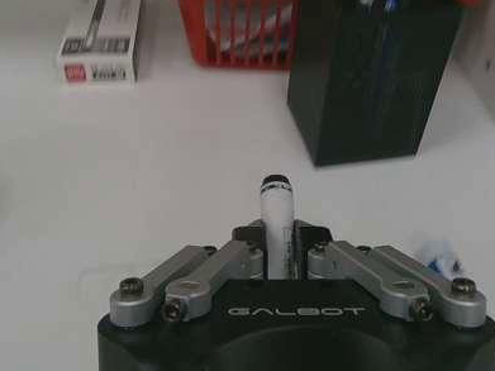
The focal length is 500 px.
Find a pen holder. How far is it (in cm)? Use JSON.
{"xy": [369, 65], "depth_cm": 27.3}
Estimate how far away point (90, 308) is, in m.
0.23
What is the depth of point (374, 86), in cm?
28.3
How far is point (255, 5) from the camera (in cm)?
35.2
